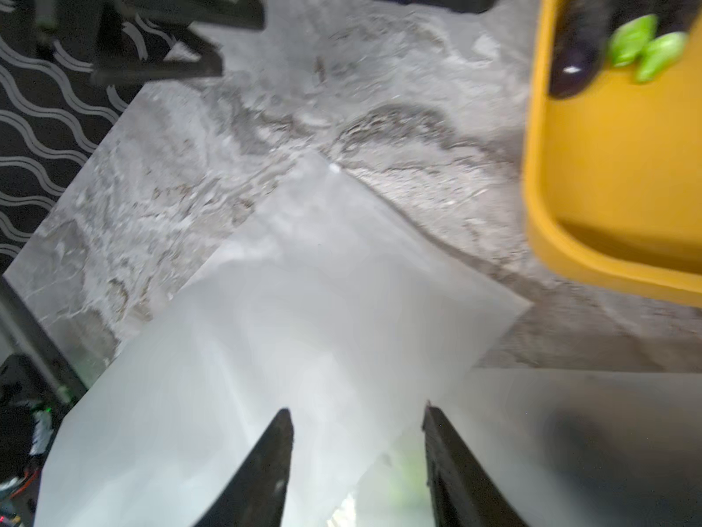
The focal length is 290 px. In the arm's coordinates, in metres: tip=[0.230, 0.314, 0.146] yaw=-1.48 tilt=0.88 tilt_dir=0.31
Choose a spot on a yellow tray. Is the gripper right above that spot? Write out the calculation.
Yellow tray: at (659, 171)
Spot straight below the gripper: (409, 405)
Offset right in the image ≈ 0.199 m
Offset up in the image ≈ 0.157 m
Image right, in the arm's axes = (cos(yaw), sin(yaw)) = (cos(-1.48), sin(-1.48)) = (0.091, -0.996)
Image up, in the arm's axes = (-sin(yaw), cos(yaw)) = (0.996, 0.091)
Move = offset right × image right + offset up × image up = 0.199 × (0.091, -0.996) + 0.157 × (0.996, 0.091) = (0.174, -0.184) m
Target = tip + move = (0.230, 0.314) + (0.174, -0.184) = (0.404, 0.130) m
Length of the move = √(0.174² + (-0.184)²) = 0.253 m
Lined up (within 0.02 m)? 0.253 ≥ 0.02, so no
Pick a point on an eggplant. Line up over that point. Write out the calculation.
Eggplant: at (582, 31)
Spot straight below the gripper: (409, 405)
Offset right in the image ≈ 0.155 m
Offset up in the image ≈ 0.256 m
Image right, in the arm's axes = (cos(yaw), sin(yaw)) = (cos(-1.48), sin(-1.48)) = (0.091, -0.996)
Image up, in the arm's axes = (-sin(yaw), cos(yaw)) = (0.996, 0.091)
Move = offset right × image right + offset up × image up = 0.155 × (0.091, -0.996) + 0.256 × (0.996, 0.091) = (0.269, -0.131) m
Target = tip + move = (0.230, 0.314) + (0.269, -0.131) = (0.499, 0.183) m
Length of the move = √(0.269² + (-0.131)²) = 0.299 m
Lined up to begin with (within 0.02 m)? 0.299 ≥ 0.02, so no
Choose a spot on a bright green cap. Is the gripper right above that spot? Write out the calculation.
Bright green cap: at (632, 35)
Spot straight below the gripper: (409, 405)
Offset right in the image ≈ 0.189 m
Offset up in the image ≈ 0.248 m
Image right, in the arm's axes = (cos(yaw), sin(yaw)) = (cos(-1.48), sin(-1.48)) = (0.091, -0.996)
Image up, in the arm's axes = (-sin(yaw), cos(yaw)) = (0.996, 0.091)
Move = offset right × image right + offset up × image up = 0.189 × (0.091, -0.996) + 0.248 × (0.996, 0.091) = (0.264, -0.166) m
Target = tip + move = (0.230, 0.314) + (0.264, -0.166) = (0.494, 0.148) m
Length of the move = √(0.264² + (-0.166)²) = 0.312 m
Lined up (within 0.02 m)? 0.312 ≥ 0.02, so no
